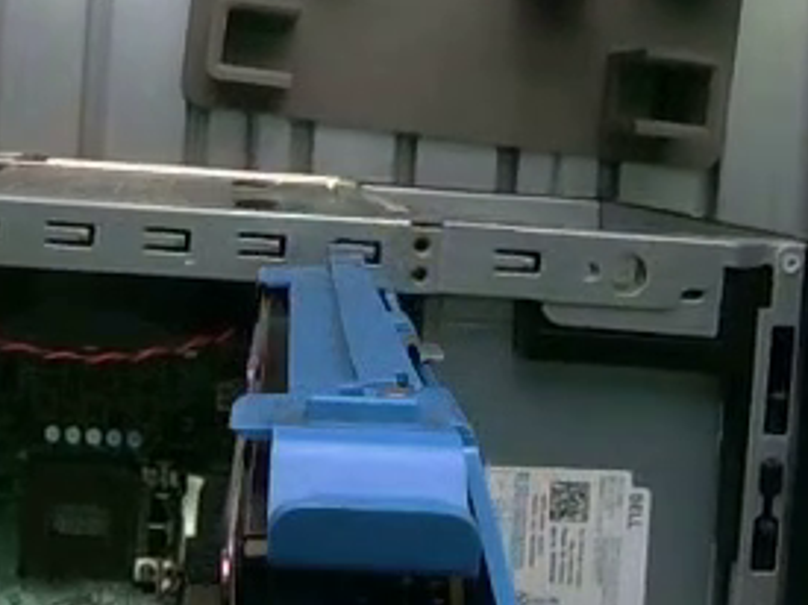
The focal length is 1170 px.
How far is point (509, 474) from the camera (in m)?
0.287
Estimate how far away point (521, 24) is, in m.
0.436
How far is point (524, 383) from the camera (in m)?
0.287
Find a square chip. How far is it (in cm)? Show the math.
Location: (80, 506)
Edges: (21, 518), (138, 522)
Span in the image = √((138 − 21)² + (522 − 518)²) = 117 px
Real span ≈ 4.3 cm
Distance from the camera = focal length × real span / span in the image = 1170 × 4.3 / 117 = 43.0 cm
